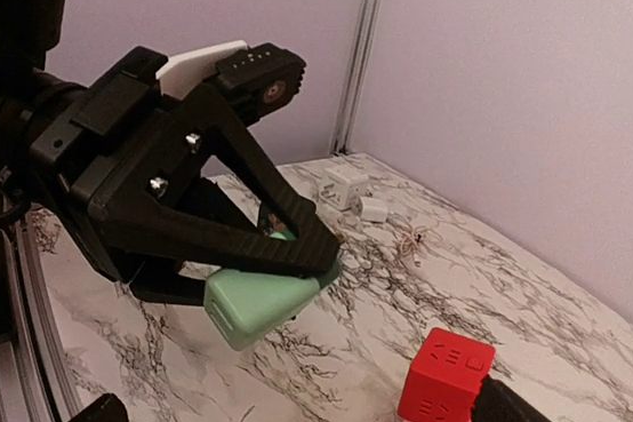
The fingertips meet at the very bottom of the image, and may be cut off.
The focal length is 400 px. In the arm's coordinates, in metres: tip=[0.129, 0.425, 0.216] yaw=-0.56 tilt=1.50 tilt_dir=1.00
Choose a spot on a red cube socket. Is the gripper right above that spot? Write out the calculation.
Red cube socket: pixel (451, 365)
Spot straight below the gripper: below the image
Offset right in the image ≈ 0.140 m
Offset up in the image ≈ 0.122 m
Image right, in the arm's axes = (cos(yaw), sin(yaw)) = (cos(-0.56), sin(-0.56)) = (0.847, -0.531)
Image up, in the arm's axes = (-sin(yaw), cos(yaw)) = (0.531, 0.847)
Move = offset right * image right + offset up * image up = 0.140 * (0.847, -0.531) + 0.122 * (0.531, 0.847) = (0.183, 0.029) m
Goal = tip + move = (0.129, 0.425) + (0.183, 0.029) = (0.312, 0.454) m
Length of the move = sqrt(0.183^2 + 0.029^2) = 0.185 m
Lined up (within 0.02 m)? 0.185 >= 0.02, so no
